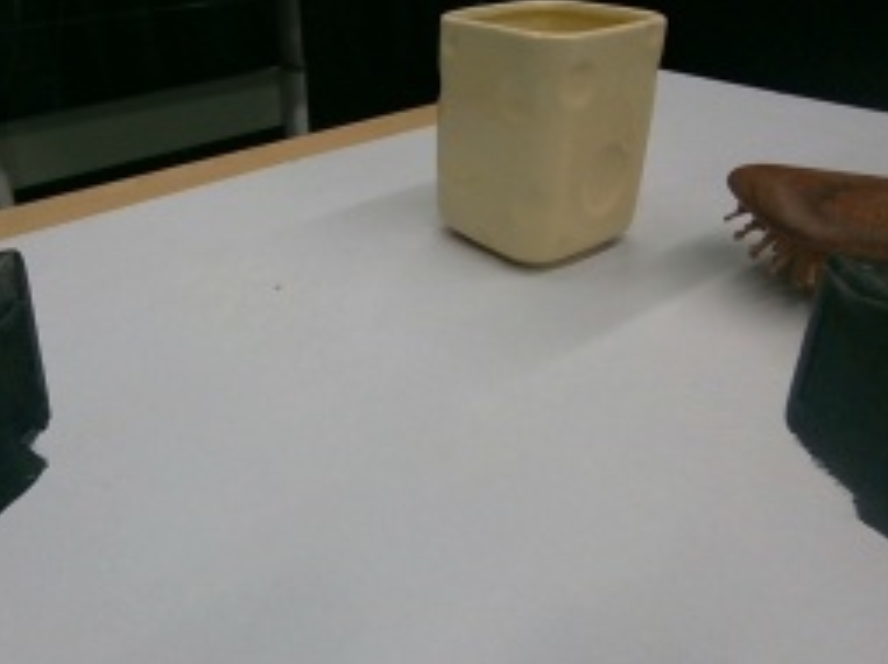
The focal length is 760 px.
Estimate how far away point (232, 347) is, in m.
0.32
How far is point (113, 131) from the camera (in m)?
1.76
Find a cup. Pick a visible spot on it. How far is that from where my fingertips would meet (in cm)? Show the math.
Where the fingertips would meet: pixel (431, 321), depth ≈ 11.2 cm
Cup: pixel (550, 61), depth ≈ 31.4 cm
Ahead = object depth − fingertip depth = 31.4 − 11.2 = 20.2 cm
Right of the fingertips ≈ 6.8 cm
Down from the fingertips ≈ -10.4 cm
Straight-line distance = √(ahead² + right² + down²) = √(20.2² + 6.8² + (-10.4)²) = 23.7 cm
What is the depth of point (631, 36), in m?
0.33
